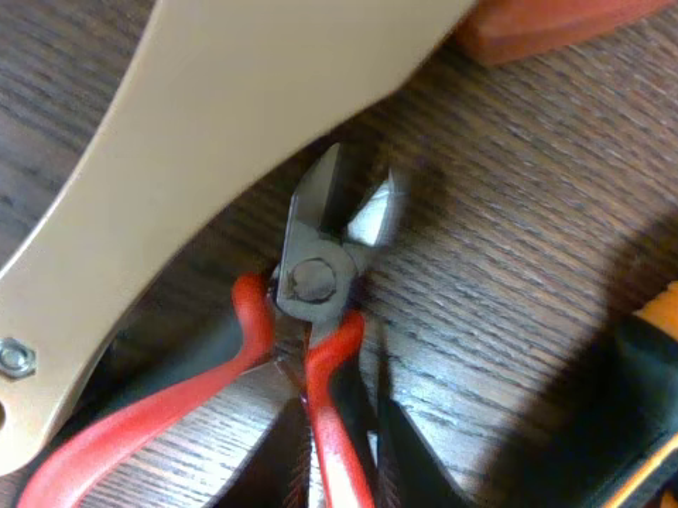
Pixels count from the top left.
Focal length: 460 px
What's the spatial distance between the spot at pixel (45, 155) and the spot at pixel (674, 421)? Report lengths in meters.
0.120 meters
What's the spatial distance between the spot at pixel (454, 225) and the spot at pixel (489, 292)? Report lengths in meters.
0.017 meters
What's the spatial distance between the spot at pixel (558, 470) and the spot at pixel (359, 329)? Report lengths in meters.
0.051 meters
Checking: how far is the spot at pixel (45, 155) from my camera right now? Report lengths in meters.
0.077 meters
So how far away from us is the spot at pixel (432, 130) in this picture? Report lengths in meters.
0.081 meters
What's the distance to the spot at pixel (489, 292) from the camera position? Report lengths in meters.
0.092 meters
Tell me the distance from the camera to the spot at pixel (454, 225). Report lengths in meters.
0.087 meters
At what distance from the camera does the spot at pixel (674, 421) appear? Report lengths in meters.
0.081 meters
